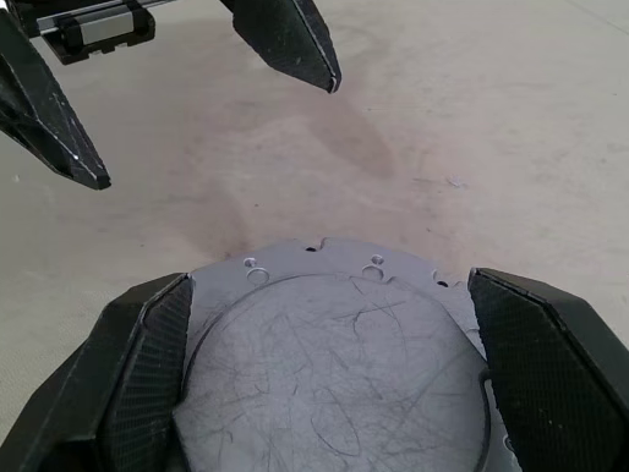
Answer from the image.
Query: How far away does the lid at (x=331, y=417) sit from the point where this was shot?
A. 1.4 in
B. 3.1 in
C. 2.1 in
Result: B
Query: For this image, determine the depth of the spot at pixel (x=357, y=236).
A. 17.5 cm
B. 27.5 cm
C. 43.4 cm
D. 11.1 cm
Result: A
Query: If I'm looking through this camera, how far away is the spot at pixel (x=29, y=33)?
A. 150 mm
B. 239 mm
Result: A
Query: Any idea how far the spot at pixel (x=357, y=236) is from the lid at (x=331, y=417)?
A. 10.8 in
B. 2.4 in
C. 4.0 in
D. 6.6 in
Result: C
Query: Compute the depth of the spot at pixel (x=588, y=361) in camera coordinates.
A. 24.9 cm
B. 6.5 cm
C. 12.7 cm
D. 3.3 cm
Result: B
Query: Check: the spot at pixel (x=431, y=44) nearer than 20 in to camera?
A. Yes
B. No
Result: A
